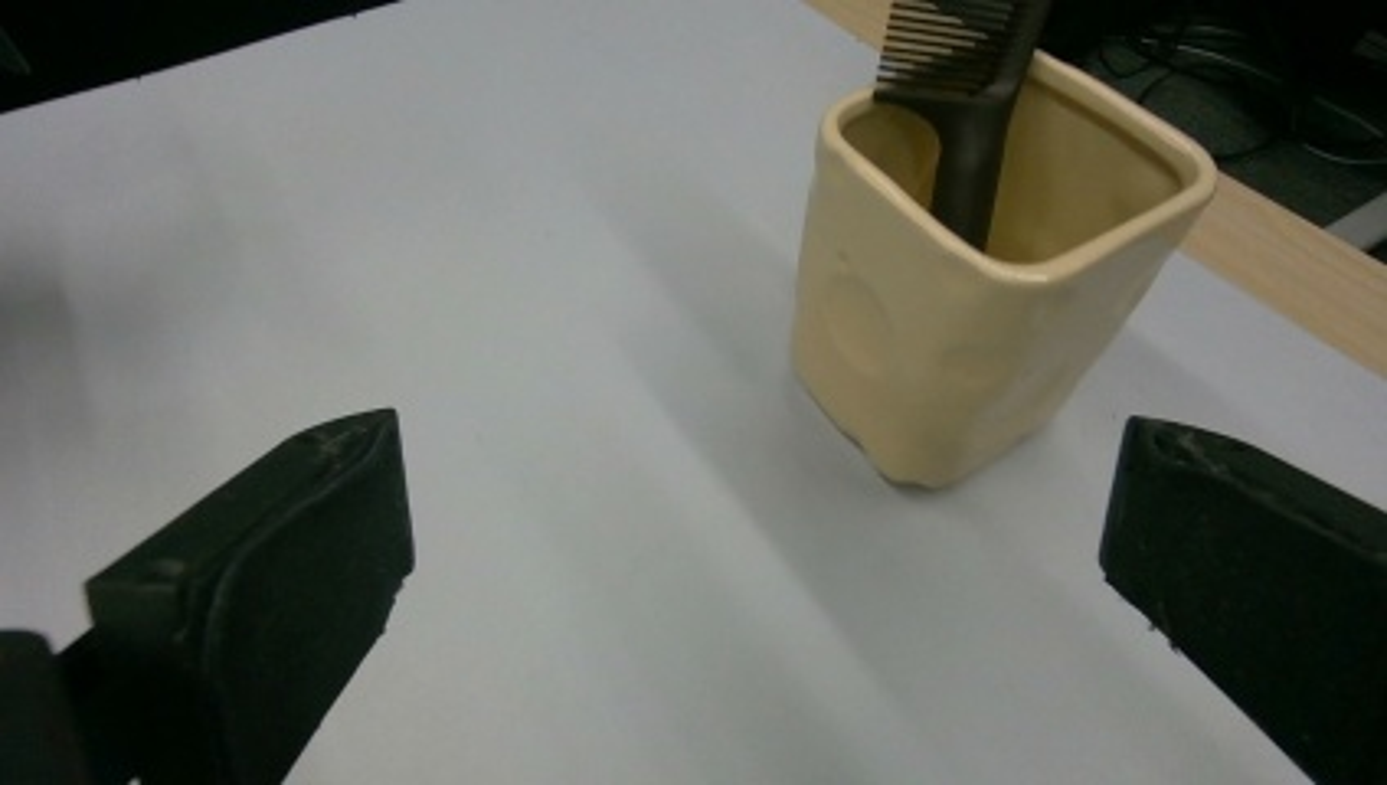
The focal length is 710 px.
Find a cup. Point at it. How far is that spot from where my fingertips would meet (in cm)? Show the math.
Where the fingertips would meet: pixel (748, 433), depth ≈ 11.2 cm
Cup: pixel (983, 309), depth ≈ 16.7 cm
Ahead = object depth - fingertip depth = 16.7 - 11.2 = 5.5 cm
Right of the fingertips ≈ 6.0 cm
Down from the fingertips ≈ -2.6 cm
Total distance = sqrt(ahead^2 + right^2 + down^2) = sqrt(5.5^2 + 6.0^2 + (-2.6)^2) = 8.5 cm
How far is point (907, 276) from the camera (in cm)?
18.0
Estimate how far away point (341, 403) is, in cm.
27.7
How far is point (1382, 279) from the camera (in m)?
0.329
